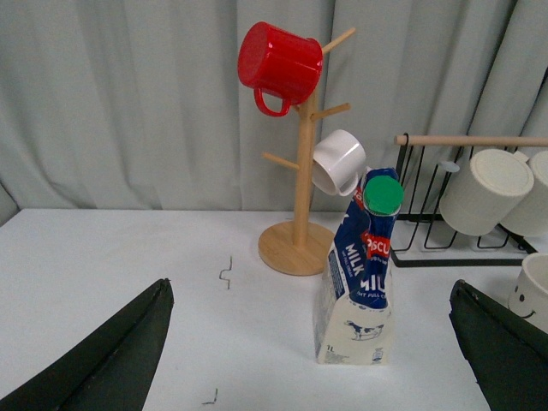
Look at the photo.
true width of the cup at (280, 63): 0.089m
